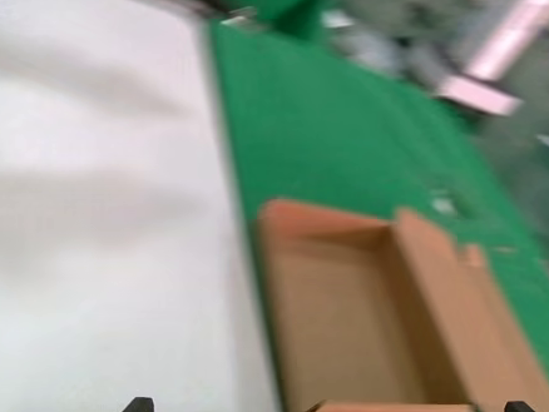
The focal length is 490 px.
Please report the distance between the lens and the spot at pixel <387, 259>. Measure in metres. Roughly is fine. 0.62
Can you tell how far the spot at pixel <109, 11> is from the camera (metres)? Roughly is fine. 0.78
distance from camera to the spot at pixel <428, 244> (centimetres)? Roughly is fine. 66
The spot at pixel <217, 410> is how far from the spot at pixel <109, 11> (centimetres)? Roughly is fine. 64
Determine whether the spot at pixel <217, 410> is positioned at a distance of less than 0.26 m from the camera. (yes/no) no
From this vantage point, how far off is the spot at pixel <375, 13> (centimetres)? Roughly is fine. 422
